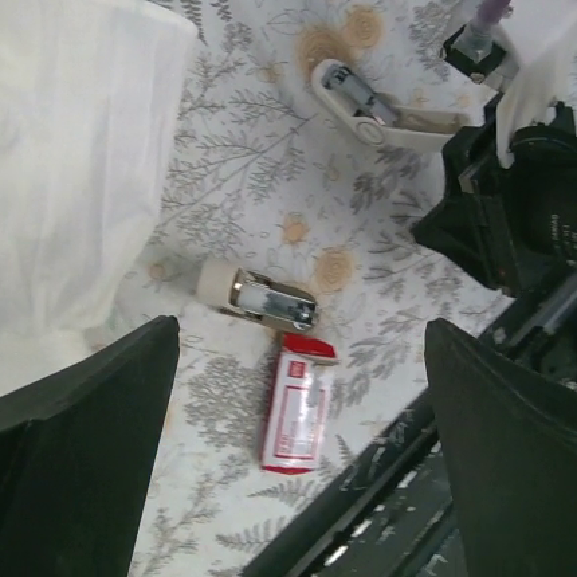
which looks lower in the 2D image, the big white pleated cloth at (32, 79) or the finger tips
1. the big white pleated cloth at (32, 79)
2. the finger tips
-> 2.
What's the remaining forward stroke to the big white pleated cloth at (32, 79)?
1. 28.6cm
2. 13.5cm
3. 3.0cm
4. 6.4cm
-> 2.
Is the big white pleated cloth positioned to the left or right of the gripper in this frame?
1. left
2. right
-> 1.
